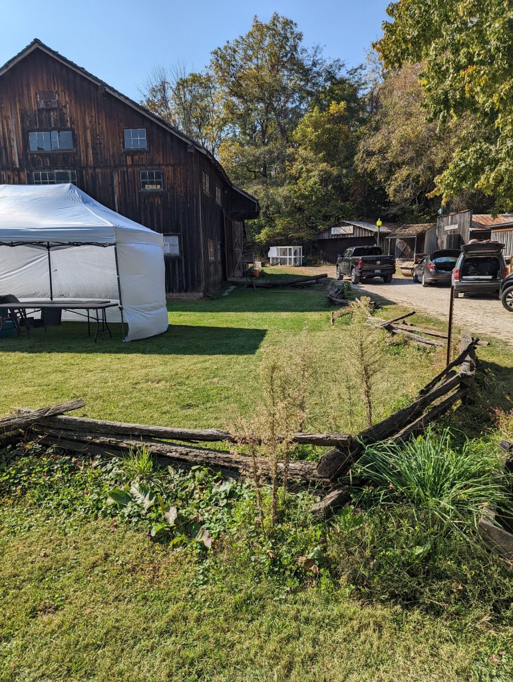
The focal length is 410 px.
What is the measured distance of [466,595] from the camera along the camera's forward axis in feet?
8.29

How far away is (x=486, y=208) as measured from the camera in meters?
31.8

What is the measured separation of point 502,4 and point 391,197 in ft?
97.4

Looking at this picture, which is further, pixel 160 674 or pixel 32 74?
pixel 32 74

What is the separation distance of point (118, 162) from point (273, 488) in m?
17.5

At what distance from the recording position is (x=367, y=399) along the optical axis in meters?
4.32

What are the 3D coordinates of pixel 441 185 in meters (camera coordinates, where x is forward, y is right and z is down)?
(11.99, 5.42, -4.55)

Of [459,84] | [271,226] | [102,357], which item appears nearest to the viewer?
[102,357]

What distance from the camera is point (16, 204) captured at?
10.2 metres

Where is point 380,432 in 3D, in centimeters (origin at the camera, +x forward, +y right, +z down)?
(350, 106, 78)

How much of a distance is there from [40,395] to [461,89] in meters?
12.8

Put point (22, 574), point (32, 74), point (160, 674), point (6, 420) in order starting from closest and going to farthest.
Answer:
point (160, 674) < point (22, 574) < point (6, 420) < point (32, 74)

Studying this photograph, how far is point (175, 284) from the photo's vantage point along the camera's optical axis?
18047 millimetres

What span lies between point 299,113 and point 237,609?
51.8m

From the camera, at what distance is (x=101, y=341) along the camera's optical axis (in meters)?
9.82

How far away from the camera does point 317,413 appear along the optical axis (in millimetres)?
5035

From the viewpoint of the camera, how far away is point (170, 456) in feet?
12.4

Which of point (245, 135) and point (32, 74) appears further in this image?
point (245, 135)

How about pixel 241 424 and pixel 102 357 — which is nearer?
pixel 241 424

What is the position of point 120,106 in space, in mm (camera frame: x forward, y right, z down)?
(16672, -5532, -9559)

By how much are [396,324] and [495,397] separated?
4.21m

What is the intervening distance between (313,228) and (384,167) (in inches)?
368

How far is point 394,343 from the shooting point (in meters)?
8.51
